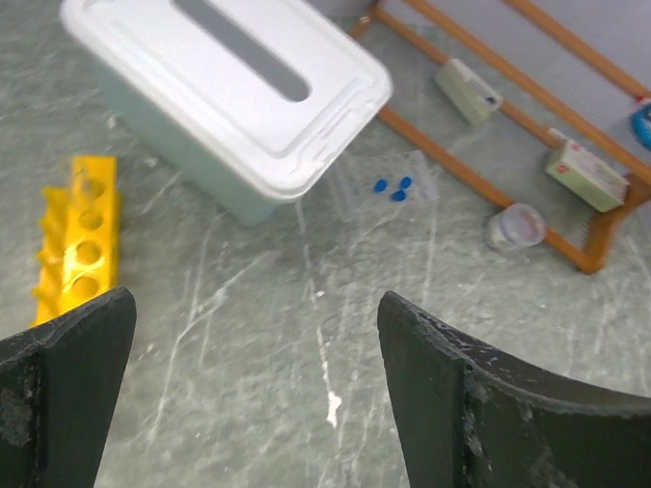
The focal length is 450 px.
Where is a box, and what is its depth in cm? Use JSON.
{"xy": [578, 170], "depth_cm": 65.8}
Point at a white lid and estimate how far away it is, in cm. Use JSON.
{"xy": [276, 137], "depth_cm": 41.7}
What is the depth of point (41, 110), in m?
0.53
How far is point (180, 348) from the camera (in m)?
0.48
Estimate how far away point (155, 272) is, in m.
0.50
